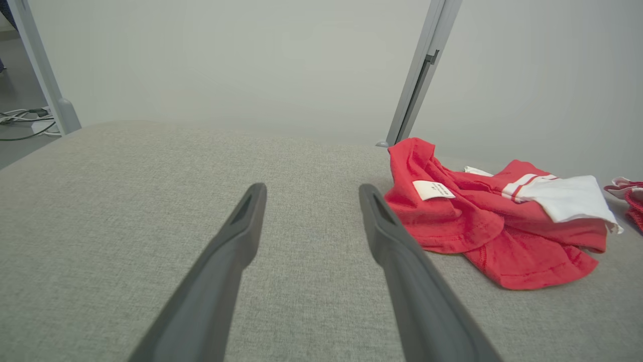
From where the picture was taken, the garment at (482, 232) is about 22.3cm away.
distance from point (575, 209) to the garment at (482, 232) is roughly 10.4cm
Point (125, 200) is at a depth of 24.2cm.
